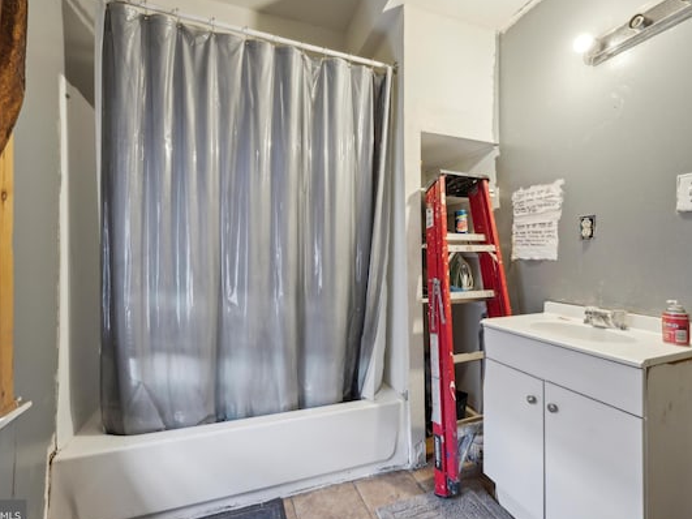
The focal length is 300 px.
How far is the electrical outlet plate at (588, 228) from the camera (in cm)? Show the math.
Opposite edges: (587, 214), (587, 240)
Real size ≈ 11.1 cm
Size in the image = 240 − 214 = 26 px
Depth = focal length × real size / size in the image = 300 × 11.1 / 26 = 128.1 cm
